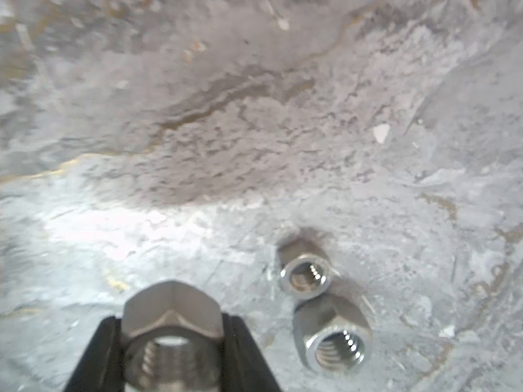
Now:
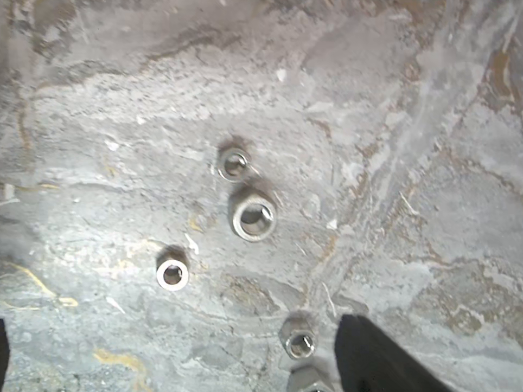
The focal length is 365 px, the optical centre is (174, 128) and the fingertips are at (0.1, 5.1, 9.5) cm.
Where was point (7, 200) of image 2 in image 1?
out of view
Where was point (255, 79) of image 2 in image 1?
[337, 144]
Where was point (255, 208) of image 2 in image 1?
[337, 334]
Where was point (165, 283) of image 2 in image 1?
out of view
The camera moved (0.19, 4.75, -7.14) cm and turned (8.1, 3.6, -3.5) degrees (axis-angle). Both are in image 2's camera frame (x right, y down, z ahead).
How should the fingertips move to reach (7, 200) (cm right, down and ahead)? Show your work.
Same point in image 1: out of view, so can't triangulate
Depth ≈ 18.8 cm
Right of the camera ≈ -8.6 cm
Down from the camera ≈ 3.5 cm
From the fingertips = (right, down, depth) − fingertips = (-8.6, 3.5, 18.8) − (0.1, 5.1, 9.5) = (-8.7, -1.6, 9.3) cm
Between the fingers? no
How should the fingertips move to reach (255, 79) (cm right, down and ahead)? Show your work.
Same point in image 1: (337, 144)
Lens distortion: small
Corrected for the turn = (337, 144) rotated by (-8.1, -3.6, 3.5) degrees = (310, 205)
Parallax in y = 205 − 79 = 126 px
Pixels from centre = 205 − 128 = 77 px
Depth = (focal length × move down − pixels from centre × move ahead) / parallax = (365 × 4.75 − 77 × (-7.14)) / 126 = (1733.75 − (-549.78)) / 126 = 2283.53 / 126 = 18.1 cm
Right of the camera = (x − centre x) × depth / focal length = (255 − 174) × 18.1 / 365 = 4.0 cm
Down from the camera = (y − centre y) × depth / focal length = (79 − 128) × 18.1 / 365 = -2.4 cm
From the fingertips = (right, down, depth) − fingertips = (4.0, -2.4, 18.1) − (0.1, 5.1, 9.5) = (3.9, -7.5, 8.6) cm
Between the fingers? no
